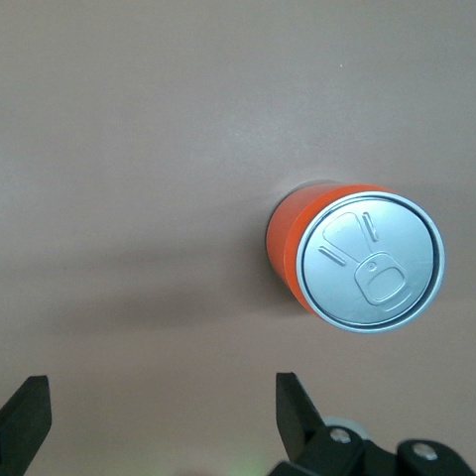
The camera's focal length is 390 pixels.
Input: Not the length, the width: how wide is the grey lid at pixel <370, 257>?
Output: 16.3 centimetres
